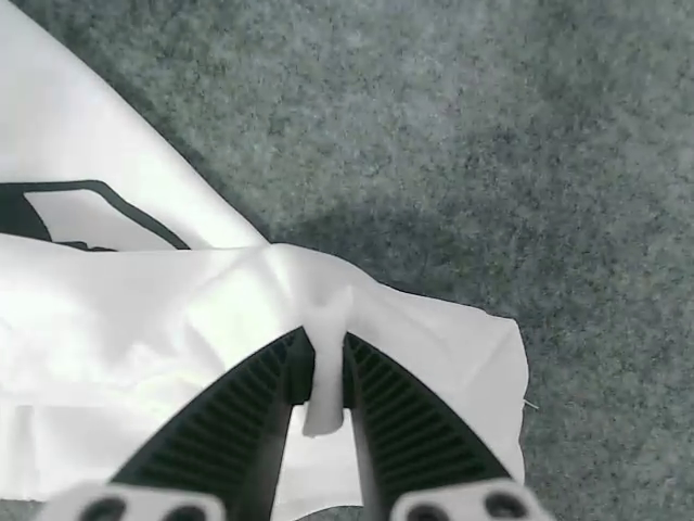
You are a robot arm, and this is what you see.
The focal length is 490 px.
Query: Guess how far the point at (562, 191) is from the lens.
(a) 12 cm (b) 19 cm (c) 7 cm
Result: b
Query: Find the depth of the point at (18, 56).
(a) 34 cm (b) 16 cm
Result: b
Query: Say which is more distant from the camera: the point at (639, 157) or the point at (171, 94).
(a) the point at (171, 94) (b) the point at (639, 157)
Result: b
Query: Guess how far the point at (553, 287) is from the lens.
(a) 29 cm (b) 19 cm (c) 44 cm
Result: b
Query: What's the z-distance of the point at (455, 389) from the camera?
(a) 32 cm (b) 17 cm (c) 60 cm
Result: b
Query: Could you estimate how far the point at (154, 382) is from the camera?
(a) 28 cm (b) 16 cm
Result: b
